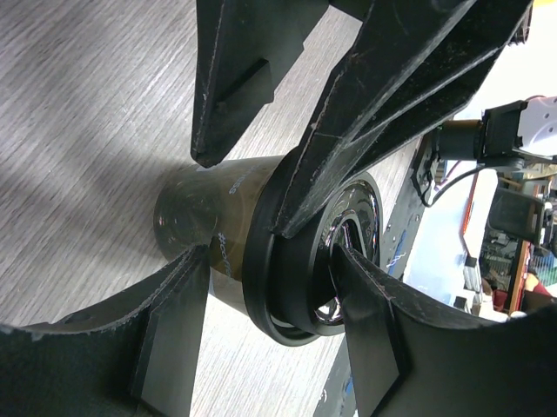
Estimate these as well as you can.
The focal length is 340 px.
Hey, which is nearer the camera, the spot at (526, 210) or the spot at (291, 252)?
spot at (291, 252)
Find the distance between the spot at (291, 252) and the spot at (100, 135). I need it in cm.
11.3
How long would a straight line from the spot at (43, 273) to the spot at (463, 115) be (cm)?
73.1
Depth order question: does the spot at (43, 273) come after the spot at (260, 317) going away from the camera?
yes
